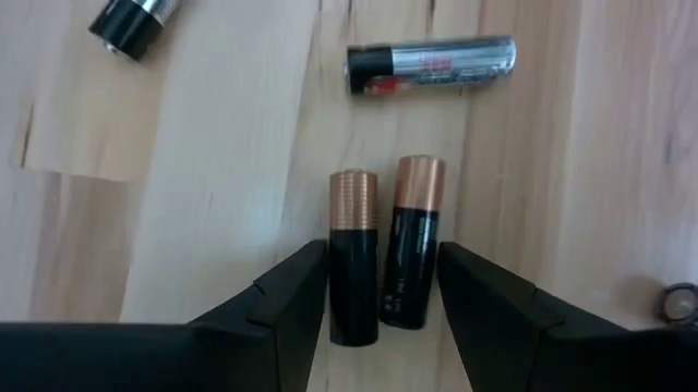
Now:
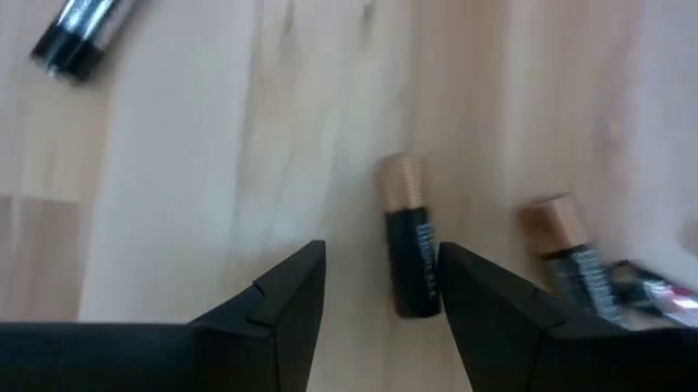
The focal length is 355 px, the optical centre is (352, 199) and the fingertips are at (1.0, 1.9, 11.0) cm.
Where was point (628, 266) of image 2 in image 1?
[687, 290]
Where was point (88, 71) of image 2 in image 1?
[146, 47]
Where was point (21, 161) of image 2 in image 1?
[69, 137]
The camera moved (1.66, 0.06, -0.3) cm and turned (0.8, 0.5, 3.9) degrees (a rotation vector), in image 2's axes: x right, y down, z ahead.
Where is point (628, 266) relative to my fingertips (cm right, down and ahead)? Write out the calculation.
In image 1: (687, 290)
Lens distortion: small
With the camera's turn undone = (687, 290) rotated by (-0.8, -0.5, -3.9) degrees = (688, 272)
Disparity in x = 688 − 628 = 60 px
Pixels from centre = 688 − 352 = 336 px
Depth = (focal length × move right − pixels from centre × move ahead) / disparity = (355 × 1.66 − 336 × (-0.3)) / 60 = (589.3 − (-100.8)) / 60 = 690.1 / 60 = 11.5 cm
Right of the camera ≈ 9.1 cm
Down from the camera ≈ 2.2 cm
Offset = (right, down, depth) − fingertips = (9.1, 2.2, 11.5) − (1.0, 1.9, 11.0) = (8.1, 0.3, 0.5) cm
Between the fingers? no
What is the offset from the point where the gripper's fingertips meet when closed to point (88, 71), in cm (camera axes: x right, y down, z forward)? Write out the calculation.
In image 1: (146, 47)
Lens distortion: small
With the camera's turn undone = (146, 47) rotated by (-0.8, -0.5, -3.9) degrees = (133, 66)
Disparity in x = 133 − 88 = 45 px
Pixels from centre = 133 − 352 = -219 px
Depth = (focal length × move right − pixels from centre × move ahead) / disparity = (355 × 1.66 − (-219) × (-0.3)) / 45 = (589.3 − 65.7) / 45 = 523.6 / 45 = 11.6 cm
Right of the camera = (x − centre x) × depth / focal length = (88 − 352) × 11.6 / 355 = -8.6 cm
Down from the camera = (y − centre y) × depth / focal length = (71 − 199) × 11.6 / 355 = -4.2 cm
Offset = (right, down, depth) − fingertips = (-8.6, -4.2, 11.6) − (1.0, 1.9, 11.0) = (-9.6, -6.1, 0.6) cm
Between the fingers? no
